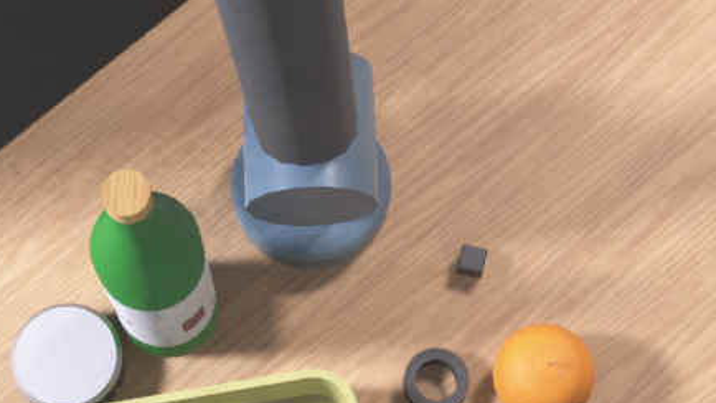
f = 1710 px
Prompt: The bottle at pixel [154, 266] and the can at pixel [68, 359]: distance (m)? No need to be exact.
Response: 0.2 meters

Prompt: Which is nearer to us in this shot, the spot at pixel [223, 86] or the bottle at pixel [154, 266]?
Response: the bottle at pixel [154, 266]

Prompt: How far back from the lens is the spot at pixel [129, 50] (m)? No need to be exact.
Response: 1.4 meters

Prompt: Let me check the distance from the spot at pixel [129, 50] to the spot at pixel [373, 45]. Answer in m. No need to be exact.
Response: 0.2 meters

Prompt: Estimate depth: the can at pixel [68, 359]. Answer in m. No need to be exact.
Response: 1.3 meters

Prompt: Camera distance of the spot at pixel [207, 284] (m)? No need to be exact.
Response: 1.2 meters

